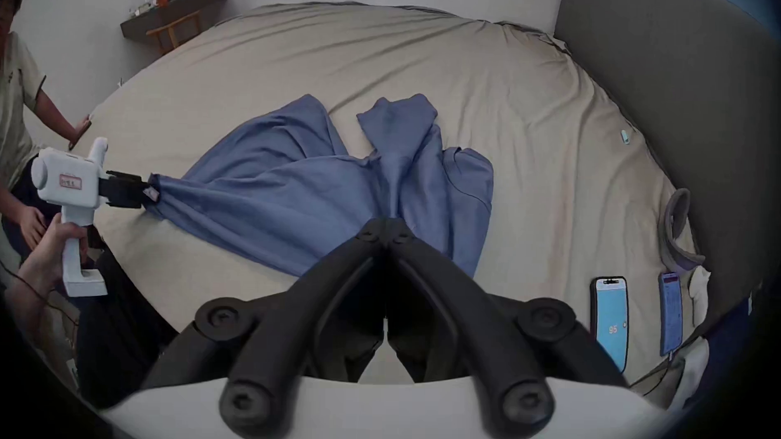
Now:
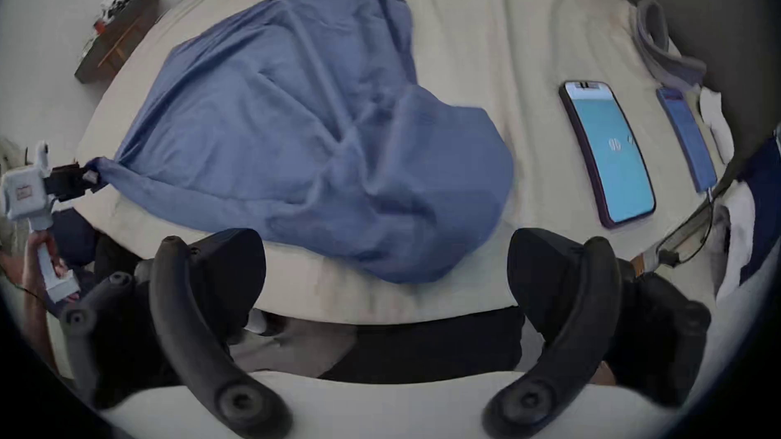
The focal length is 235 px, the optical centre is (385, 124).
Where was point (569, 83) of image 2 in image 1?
[599, 280]
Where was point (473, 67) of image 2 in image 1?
[539, 260]
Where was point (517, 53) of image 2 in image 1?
[572, 247]
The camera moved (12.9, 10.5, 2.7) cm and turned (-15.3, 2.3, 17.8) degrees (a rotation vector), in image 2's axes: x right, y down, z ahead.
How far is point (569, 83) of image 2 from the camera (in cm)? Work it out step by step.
In image 1: (599, 280)
Lens distortion: too large to triangulate
Depth by eye ~ 20.5 cm
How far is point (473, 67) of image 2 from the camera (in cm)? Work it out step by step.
In image 1: (539, 260)
Lens distortion: too large to triangulate
Depth by eye ~ 24.1 cm
